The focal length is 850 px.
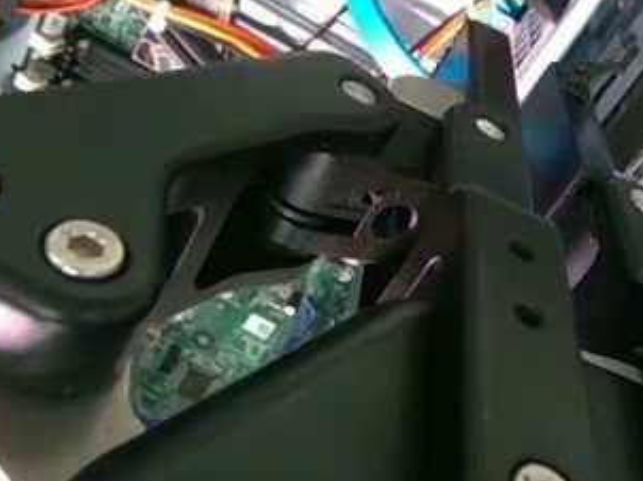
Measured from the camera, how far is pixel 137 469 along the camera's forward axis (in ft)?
0.210

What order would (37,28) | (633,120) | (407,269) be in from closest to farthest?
(407,269), (633,120), (37,28)

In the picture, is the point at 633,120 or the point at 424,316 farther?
the point at 633,120

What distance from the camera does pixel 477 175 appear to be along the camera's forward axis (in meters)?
0.109

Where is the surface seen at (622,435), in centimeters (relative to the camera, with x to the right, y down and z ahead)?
(3.0, 1.9, 8.3)

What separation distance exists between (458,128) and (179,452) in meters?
0.066

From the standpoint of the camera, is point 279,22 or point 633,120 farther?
point 279,22

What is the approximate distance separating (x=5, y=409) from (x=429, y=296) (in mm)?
41

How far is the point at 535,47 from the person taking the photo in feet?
0.628

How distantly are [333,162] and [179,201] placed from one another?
25mm

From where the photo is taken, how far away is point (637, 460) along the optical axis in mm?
81

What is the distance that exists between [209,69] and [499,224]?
39 mm

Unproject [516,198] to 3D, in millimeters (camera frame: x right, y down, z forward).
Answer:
(25, -5, 106)

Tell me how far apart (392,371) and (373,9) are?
11.3cm

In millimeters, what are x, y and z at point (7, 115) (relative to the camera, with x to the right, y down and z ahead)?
(-29, -12, 83)

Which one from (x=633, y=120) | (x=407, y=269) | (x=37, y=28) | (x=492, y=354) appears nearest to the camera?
(x=492, y=354)

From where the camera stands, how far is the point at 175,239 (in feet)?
0.319

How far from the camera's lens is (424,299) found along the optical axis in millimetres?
92

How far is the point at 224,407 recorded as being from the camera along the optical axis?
71 mm

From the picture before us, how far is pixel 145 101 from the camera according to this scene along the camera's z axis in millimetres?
92

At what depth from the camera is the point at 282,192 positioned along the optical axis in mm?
108

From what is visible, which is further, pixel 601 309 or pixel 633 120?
pixel 633 120
